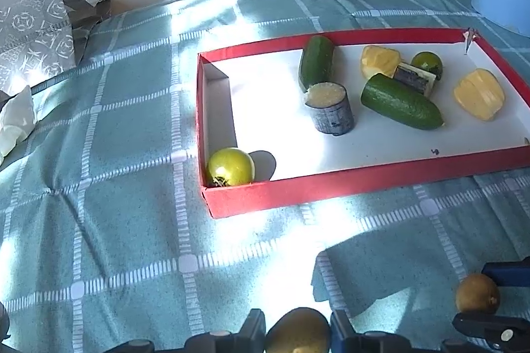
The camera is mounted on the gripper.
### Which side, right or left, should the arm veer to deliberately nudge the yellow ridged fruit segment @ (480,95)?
right

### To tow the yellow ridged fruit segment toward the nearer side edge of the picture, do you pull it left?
no

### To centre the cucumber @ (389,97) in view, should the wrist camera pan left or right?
right

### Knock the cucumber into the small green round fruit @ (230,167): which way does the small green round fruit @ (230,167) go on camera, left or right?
left

